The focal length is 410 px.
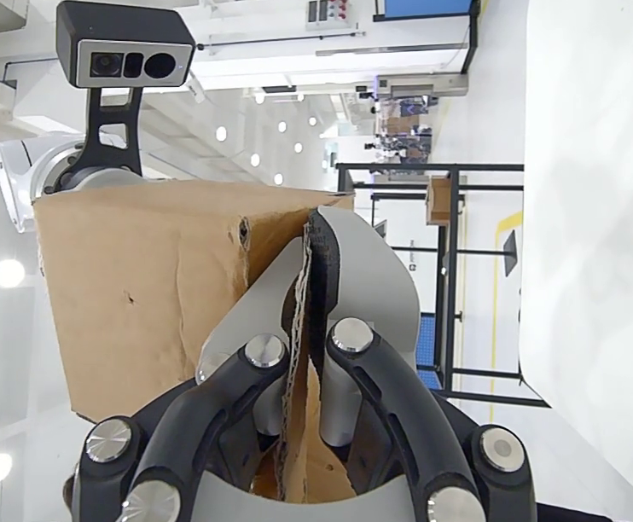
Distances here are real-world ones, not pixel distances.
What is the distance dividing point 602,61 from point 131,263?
45.9 cm

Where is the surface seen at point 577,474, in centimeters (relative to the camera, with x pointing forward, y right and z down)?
(176.3, 114.1, 94.5)

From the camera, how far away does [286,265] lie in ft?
0.369

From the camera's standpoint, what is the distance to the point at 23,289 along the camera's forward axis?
3.401 metres

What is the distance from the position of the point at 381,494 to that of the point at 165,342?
0.075 metres

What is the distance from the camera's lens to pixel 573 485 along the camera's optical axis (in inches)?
71.25

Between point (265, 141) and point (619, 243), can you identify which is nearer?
point (619, 243)

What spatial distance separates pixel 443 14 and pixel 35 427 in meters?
5.166

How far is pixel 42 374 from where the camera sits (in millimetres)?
3535

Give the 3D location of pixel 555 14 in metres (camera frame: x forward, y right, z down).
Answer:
(0.471, 0.301, -0.309)

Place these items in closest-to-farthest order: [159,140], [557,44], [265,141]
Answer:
[557,44] < [159,140] < [265,141]

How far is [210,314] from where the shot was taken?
4.25 inches

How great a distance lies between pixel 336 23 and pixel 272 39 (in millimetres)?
605

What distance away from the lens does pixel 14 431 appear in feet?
10.892

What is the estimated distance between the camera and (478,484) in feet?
0.232

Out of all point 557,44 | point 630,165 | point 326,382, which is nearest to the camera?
point 326,382

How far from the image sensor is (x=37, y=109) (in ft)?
9.903

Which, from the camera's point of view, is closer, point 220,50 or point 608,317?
point 608,317

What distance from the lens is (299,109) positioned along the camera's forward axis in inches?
224.27

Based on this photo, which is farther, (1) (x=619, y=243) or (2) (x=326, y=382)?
(1) (x=619, y=243)

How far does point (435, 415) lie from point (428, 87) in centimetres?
473.1

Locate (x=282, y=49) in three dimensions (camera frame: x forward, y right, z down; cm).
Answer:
(361.7, -32.8, -191.9)

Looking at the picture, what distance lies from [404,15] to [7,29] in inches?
134.01
